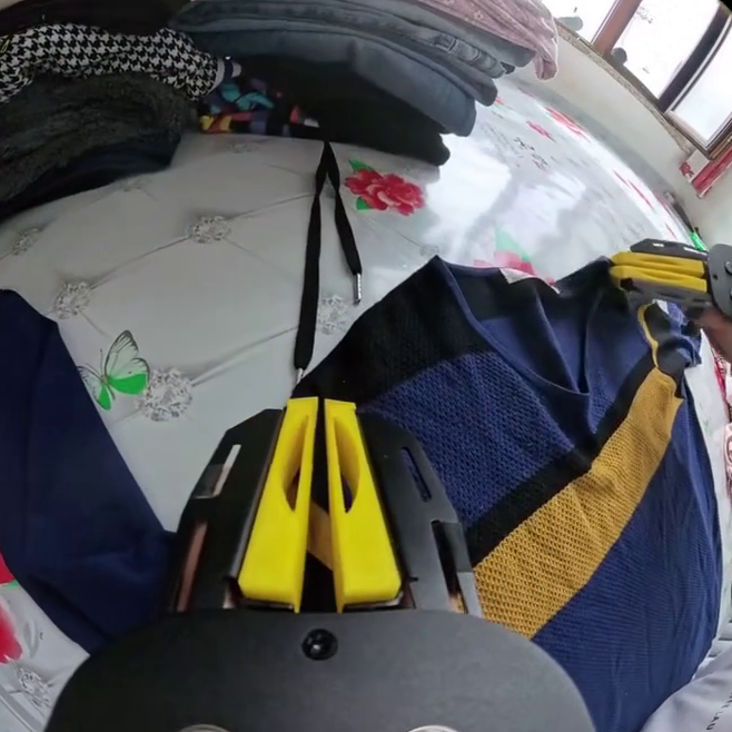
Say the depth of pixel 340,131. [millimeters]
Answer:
307 millimeters
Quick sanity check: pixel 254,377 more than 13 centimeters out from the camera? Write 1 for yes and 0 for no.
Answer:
1
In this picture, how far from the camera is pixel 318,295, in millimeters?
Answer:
218 millimeters
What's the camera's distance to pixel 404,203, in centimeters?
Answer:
29.4 centimeters
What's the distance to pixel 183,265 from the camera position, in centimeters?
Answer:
19.8 centimeters
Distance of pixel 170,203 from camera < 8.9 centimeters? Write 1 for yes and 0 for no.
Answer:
0
